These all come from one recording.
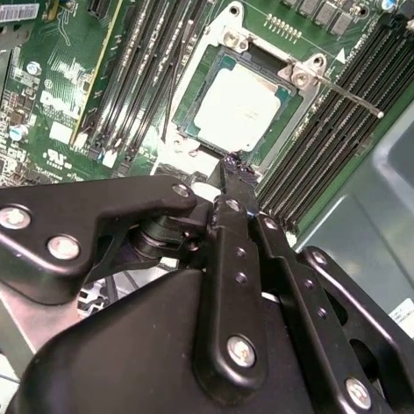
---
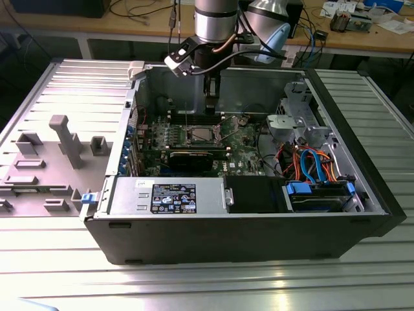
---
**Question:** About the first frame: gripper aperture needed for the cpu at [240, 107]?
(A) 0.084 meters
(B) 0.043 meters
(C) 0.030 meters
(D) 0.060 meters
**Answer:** (B)

